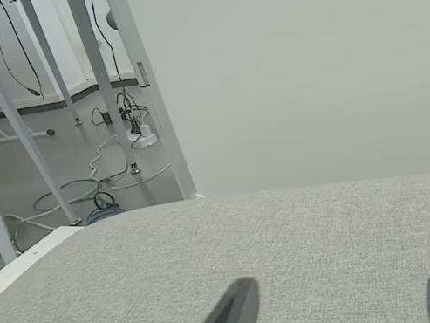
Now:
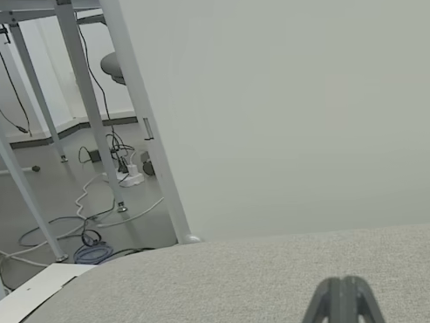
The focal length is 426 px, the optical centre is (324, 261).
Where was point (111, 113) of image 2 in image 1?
[121, 74]
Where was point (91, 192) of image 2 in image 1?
[104, 154]
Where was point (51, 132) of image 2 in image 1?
[64, 95]
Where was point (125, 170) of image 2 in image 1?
[138, 131]
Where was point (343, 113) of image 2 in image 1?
[358, 48]
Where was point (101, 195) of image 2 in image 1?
[114, 158]
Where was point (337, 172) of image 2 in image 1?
[353, 118]
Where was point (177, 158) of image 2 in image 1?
[176, 107]
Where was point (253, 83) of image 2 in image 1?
[255, 15]
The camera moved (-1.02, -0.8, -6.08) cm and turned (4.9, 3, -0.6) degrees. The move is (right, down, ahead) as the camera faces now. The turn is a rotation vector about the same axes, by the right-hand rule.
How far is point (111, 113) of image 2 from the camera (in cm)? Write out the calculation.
Match in image 1: (121, 74)
Lens distortion: small
Without the rotation = (121, 74) rotated by (-4.9, -3, 0.6) degrees = (102, 110)
Shift in x = 102 - 111 = -9 px, too small to triangulate
Depth by eye ≈ 268.6 cm
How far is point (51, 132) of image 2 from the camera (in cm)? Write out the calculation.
Match in image 1: (64, 95)
Lens distortion: too large to triangulate
Depth by eye ≈ 247.5 cm
